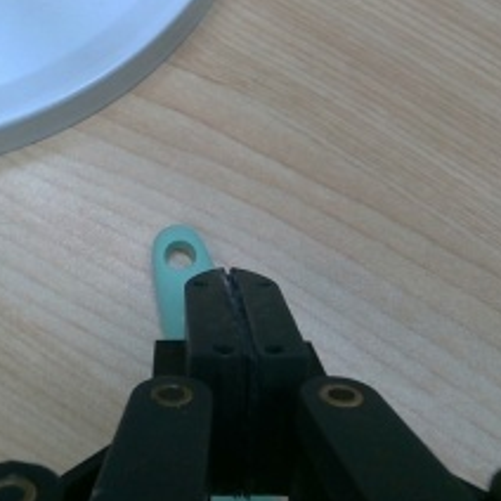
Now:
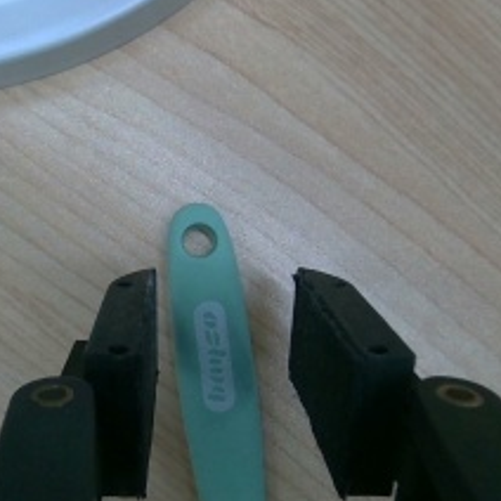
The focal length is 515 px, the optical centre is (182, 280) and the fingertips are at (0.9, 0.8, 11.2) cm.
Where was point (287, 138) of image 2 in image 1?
[247, 167]
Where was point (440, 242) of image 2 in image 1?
[398, 237]
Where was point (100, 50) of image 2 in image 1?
[83, 115]
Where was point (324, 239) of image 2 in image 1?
[293, 247]
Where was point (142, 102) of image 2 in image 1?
[121, 153]
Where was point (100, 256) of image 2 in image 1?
[94, 284]
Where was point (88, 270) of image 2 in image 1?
[84, 298]
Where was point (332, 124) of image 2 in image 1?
[284, 151]
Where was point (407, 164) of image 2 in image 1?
[356, 176]
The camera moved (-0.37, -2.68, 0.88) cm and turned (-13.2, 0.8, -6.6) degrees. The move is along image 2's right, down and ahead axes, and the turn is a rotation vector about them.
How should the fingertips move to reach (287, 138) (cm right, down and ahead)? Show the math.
In image 1: (247, 167)
Lens distortion: small
Corrected for the turn = (247, 167) rotated by (13.2, -0.8, 6.6) degrees = (265, 43)
Disparity in y = 43 - 138 = -95 px
Pixels from centre = 43 - 280 = -237 px
Depth = (focal length · move down - pixels from centre · move ahead) / disparity = (515 · (-2.68) - (-237) · 0.88) / (-95) = (-1380.2 - (-208.56)) / (-95) = -1171.64 / (-95) = 12.3 cm
Right of the camera = (x - centre x) · depth / focal length = (287 - 182) · 12.3 / 515 = 2.5 cm
Down from the camera = (y - centre y) · depth / focal length = (138 - 280) · 12.3 / 515 = -3.4 cm
Offset = (right, down, depth) - fingertips = (2.5, -3.4, 12.3) - (0.9, 0.8, 11.2) = (1.6, -4.2, 1.1) cm
Would closing now pinch that exact spot? no
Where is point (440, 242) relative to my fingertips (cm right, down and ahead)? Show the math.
In image 1: (398, 237)
Lens distortion: small
Corrected for the turn = (398, 237) rotated by (13.2, -0.8, 6.6) degrees = (409, 140)
Disparity in y = 140 - 242 = -102 px
Pixels from centre = 140 - 280 = -140 px
Depth = (focal length · move down - pixels from centre · move ahead) / disparity = (515 · (-2.68) - (-140) · 0.88) / (-102) = (-1380.2 - (-123.2)) / (-102) = -1257 / (-102) = 12.3 cm
Right of the camera = (x - centre x) · depth / focal length = (440 - 182) · 12.3 / 515 = 6.2 cm
Down from the camera = (y - centre y) · depth / focal length = (242 - 280) · 12.3 / 515 = -0.9 cm
Offset = (right, down, depth) - fingertips = (6.2, -0.9, 12.3) - (0.9, 0.8, 11.2) = (5.3, -1.7, 1.1) cm
Would closing now pinch that exact spot? no
